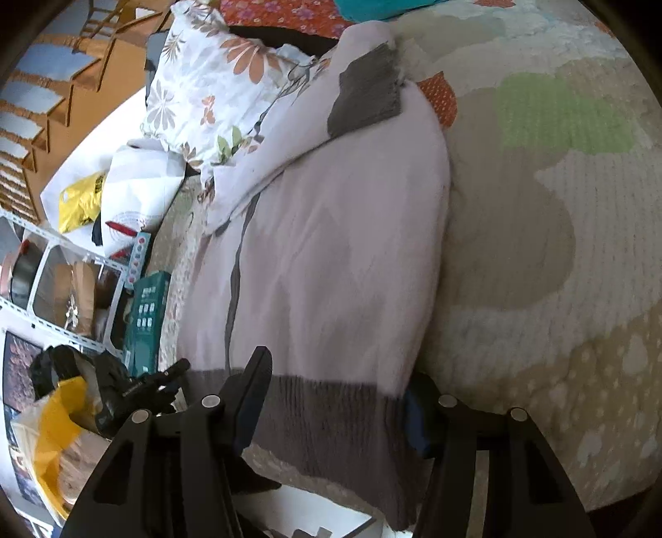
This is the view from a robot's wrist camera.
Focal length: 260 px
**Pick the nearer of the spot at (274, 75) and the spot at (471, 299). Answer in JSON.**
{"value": "spot at (471, 299)"}

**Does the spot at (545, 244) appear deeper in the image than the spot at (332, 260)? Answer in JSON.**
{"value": false}

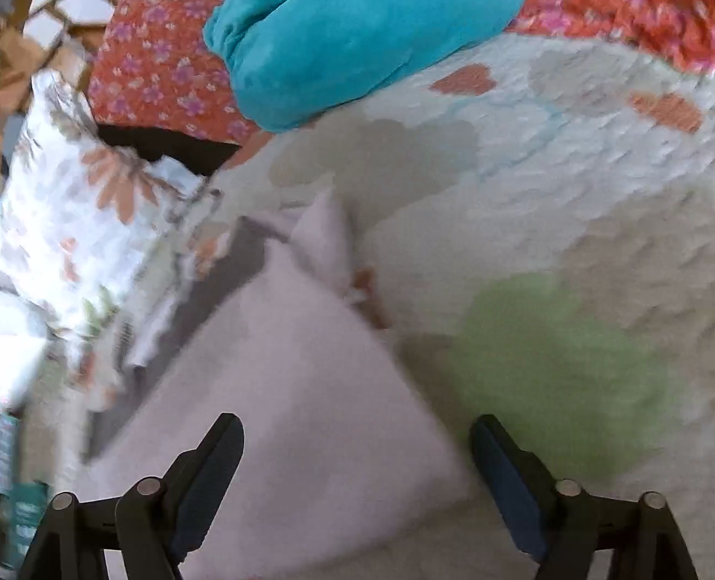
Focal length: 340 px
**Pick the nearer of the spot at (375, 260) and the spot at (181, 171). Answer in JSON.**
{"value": "spot at (375, 260)"}

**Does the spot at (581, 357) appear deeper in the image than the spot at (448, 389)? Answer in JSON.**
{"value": false}

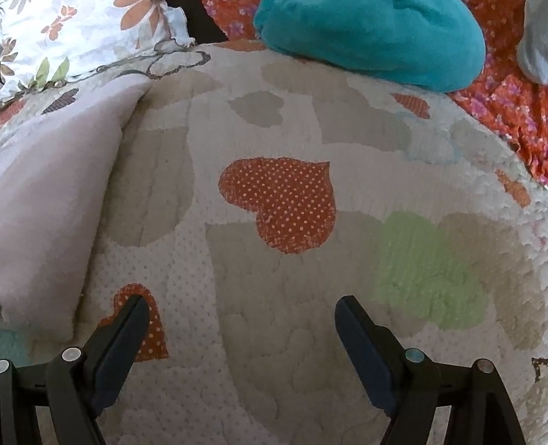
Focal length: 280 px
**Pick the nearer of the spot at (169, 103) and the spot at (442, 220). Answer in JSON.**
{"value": "spot at (442, 220)"}

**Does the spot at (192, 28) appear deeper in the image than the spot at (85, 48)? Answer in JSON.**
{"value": true}

